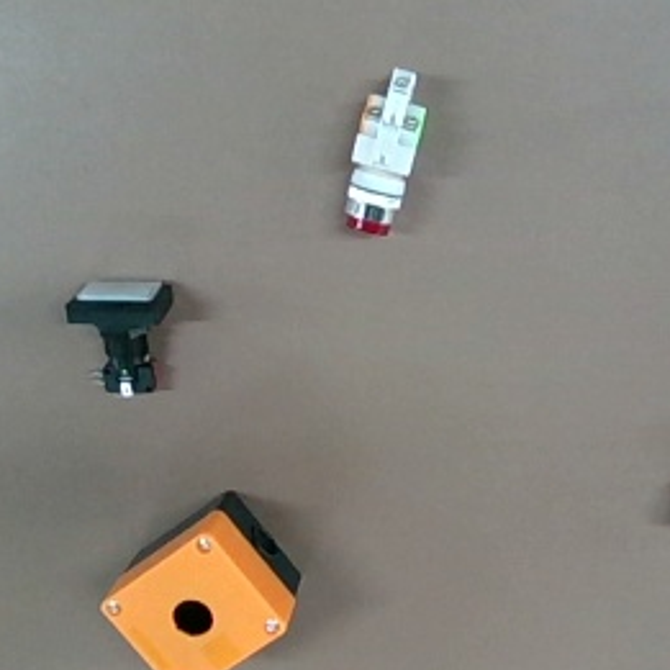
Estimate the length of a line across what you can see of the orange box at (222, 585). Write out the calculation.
Real span: about 9.6 cm
Edges: (137, 650), (276, 545)
Span in the image = sqrt((276 - 137)^2 + (650 - 545)^2) = 174 px
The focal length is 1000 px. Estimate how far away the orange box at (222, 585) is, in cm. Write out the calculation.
Distance = focal length * real span / span in the image = 1000 * 9.6 / 174 = 55.2 cm
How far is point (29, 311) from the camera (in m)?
0.56
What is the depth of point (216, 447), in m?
0.58
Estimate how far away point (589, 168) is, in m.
0.53
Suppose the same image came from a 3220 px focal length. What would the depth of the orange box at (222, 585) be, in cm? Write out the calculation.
Distance = focal length * real span / span in the image = 3220 * 9.6 / 174 = 177.7 cm
